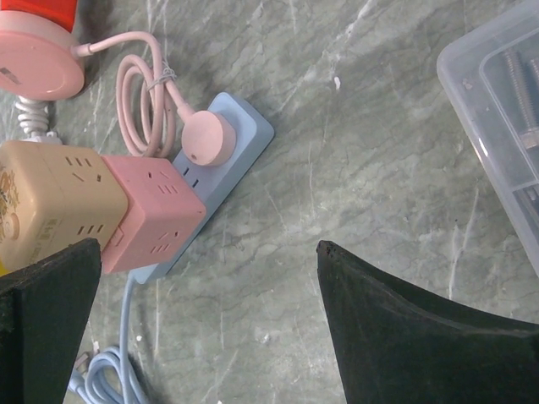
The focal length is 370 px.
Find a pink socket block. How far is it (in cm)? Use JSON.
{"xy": [166, 209], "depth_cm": 23.2}
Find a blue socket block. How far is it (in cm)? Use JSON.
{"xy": [213, 182], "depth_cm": 25.8}
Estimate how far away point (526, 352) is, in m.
0.05
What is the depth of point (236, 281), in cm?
28.5
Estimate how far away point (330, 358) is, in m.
0.24
